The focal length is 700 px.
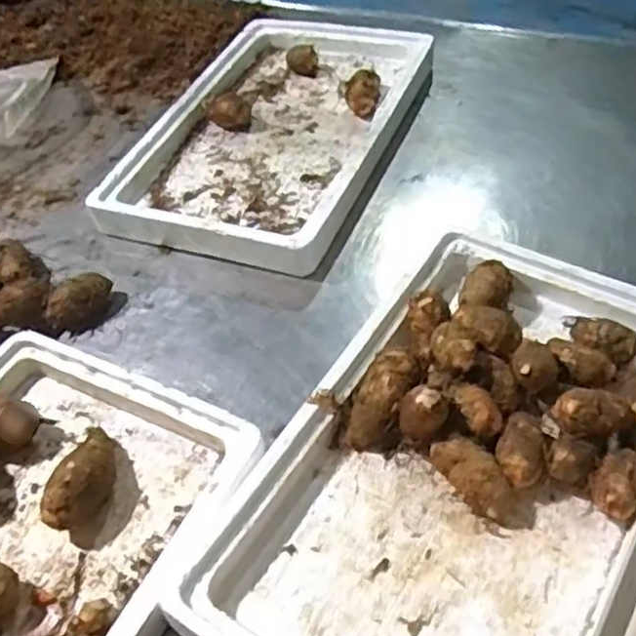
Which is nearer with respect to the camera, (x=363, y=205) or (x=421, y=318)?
(x=421, y=318)

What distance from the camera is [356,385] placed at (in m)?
0.613

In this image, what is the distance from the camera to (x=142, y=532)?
57.7cm

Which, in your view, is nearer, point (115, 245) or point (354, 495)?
point (354, 495)

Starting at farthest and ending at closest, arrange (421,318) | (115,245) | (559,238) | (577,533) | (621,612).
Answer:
(115,245), (559,238), (421,318), (577,533), (621,612)

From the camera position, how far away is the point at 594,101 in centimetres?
96.3

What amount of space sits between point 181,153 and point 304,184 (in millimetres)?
192

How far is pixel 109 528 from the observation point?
583mm

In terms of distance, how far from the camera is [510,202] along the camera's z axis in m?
0.825

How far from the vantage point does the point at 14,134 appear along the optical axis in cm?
104.4

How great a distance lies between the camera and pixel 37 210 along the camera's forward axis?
923 millimetres

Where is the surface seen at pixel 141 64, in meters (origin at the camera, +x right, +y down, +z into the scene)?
(-0.287, -0.412, 1.135)

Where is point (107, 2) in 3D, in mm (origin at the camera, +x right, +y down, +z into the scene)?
(-388, -583, 1287)

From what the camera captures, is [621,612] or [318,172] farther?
[318,172]

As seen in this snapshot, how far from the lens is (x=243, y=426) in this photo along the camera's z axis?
60.2 centimetres

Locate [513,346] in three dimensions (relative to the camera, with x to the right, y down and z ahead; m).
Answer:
(0.175, 0.026, 0.622)

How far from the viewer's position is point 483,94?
1.003 m

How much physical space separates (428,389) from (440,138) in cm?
48.5

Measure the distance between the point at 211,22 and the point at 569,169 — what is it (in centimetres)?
65.9

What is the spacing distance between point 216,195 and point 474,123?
14.71 inches

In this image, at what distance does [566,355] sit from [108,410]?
0.428 m

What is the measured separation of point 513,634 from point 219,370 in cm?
35.8

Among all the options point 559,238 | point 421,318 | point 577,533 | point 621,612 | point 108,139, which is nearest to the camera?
point 621,612
